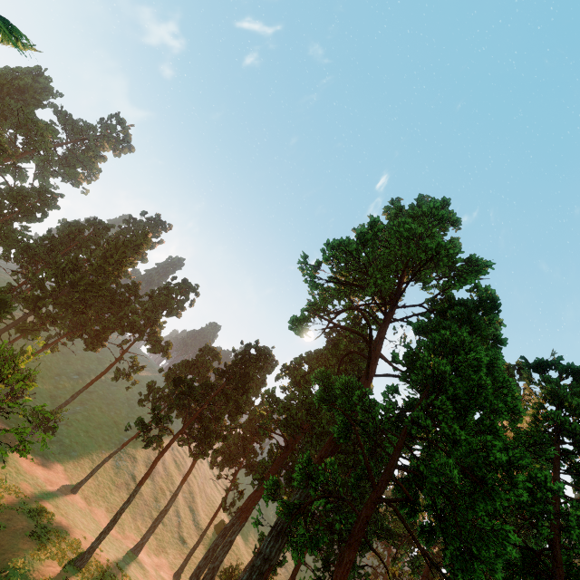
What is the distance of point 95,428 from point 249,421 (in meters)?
29.6

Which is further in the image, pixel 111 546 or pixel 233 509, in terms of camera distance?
pixel 233 509

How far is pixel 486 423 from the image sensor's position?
48.5 feet

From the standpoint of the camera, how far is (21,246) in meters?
42.7

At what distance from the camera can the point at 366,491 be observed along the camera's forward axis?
1021 inches

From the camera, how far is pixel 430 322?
22031 mm

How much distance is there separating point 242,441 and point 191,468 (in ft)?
28.2

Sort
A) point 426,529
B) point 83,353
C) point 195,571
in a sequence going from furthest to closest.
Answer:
point 83,353
point 195,571
point 426,529

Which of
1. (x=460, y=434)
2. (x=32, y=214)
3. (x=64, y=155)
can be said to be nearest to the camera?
(x=460, y=434)

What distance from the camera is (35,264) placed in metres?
49.0

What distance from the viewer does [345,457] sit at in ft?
95.7

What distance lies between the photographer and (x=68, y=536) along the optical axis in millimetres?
24547

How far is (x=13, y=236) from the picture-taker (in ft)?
148

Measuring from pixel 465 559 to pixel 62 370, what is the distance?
78690 millimetres

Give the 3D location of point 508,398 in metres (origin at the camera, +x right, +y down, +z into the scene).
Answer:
(11.28, 5.58, 14.95)

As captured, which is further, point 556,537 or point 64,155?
point 64,155

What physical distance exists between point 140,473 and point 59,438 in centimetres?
1454

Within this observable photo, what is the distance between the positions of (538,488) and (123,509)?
29.7 metres

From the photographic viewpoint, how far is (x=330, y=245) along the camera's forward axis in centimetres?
2716

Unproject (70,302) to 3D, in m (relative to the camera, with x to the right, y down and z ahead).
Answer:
(-33.32, 1.85, 43.97)

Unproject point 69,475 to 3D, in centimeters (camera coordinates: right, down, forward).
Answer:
(-2846, 2390, 3741)

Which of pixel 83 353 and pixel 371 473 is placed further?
pixel 83 353

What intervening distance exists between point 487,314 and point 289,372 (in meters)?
22.6
